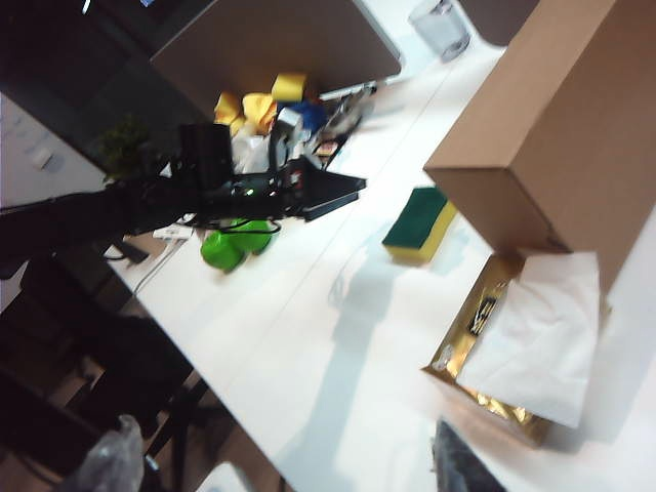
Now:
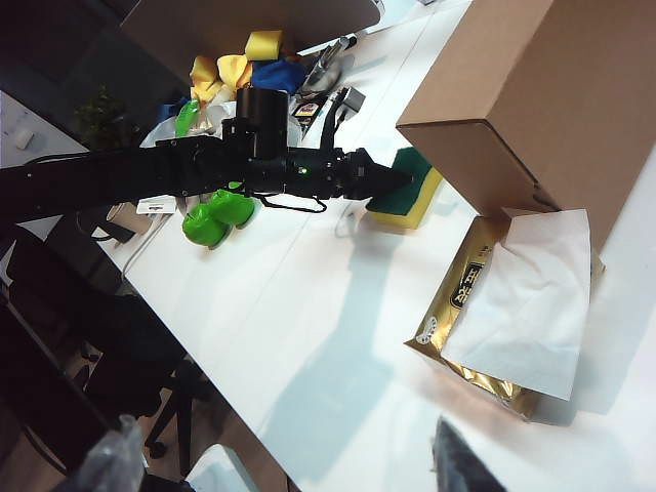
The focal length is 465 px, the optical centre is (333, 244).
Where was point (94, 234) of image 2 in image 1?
[107, 253]
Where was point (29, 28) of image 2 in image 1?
[56, 53]
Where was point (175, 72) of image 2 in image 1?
[198, 105]
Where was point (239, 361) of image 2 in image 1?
[252, 383]
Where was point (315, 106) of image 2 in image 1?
[334, 146]
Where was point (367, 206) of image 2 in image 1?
[384, 239]
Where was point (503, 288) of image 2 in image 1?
[517, 321]
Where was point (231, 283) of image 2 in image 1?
[246, 307]
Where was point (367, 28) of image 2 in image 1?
[387, 77]
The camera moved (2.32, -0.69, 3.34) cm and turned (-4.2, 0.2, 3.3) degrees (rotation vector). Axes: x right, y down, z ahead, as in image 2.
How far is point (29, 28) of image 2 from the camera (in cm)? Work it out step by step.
Match in image 1: (56, 53)
Lens distortion: small
Corrected for the turn = (56, 53) rotated by (4.2, -0.2, -3.3) degrees = (33, 29)
Disparity in x = 33 − 29 = 4 px, too small to triangulate
Depth by eye ≈ 335.5 cm
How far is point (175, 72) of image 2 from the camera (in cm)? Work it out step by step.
Match in image 1: (198, 105)
Lens distortion: small
Corrected for the turn = (198, 105) rotated by (4.2, -0.2, -3.3) degrees = (184, 75)
Disparity in x = 184 − 175 = 9 px, too small to triangulate
Depth by eye ≈ 163.8 cm
